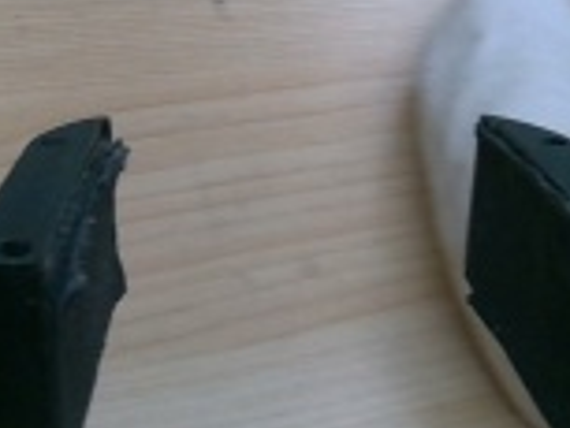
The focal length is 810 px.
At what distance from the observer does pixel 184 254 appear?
0.652 ft

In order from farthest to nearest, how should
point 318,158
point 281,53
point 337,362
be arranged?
1. point 281,53
2. point 318,158
3. point 337,362

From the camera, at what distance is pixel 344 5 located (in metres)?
0.266

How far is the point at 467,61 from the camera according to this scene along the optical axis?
0.235 m

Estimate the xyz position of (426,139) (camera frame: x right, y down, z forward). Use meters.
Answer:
(0.039, -0.021, 0.230)

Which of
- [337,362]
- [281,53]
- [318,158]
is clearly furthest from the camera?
[281,53]

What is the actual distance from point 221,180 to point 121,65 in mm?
50

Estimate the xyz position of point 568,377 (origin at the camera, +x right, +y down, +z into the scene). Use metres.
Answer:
(0.027, 0.016, 0.084)

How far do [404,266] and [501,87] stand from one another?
60 millimetres

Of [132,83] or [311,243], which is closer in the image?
[311,243]

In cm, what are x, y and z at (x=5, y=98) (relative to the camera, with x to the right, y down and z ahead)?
(-7.7, -3.2, 21.6)

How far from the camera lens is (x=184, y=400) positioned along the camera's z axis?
17.8cm

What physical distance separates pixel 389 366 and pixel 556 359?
108mm

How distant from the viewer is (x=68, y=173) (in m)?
0.087

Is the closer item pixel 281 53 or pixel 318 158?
pixel 318 158

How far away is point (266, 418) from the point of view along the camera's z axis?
7.04 inches

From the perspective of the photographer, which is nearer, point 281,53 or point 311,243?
point 311,243

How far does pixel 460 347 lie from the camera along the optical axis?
7.81 inches

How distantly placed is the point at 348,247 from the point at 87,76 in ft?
0.290

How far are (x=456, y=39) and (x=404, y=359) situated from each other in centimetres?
10.2

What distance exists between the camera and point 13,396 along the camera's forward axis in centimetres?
7.5

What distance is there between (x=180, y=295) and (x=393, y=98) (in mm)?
94

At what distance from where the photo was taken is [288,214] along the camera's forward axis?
0.212 metres
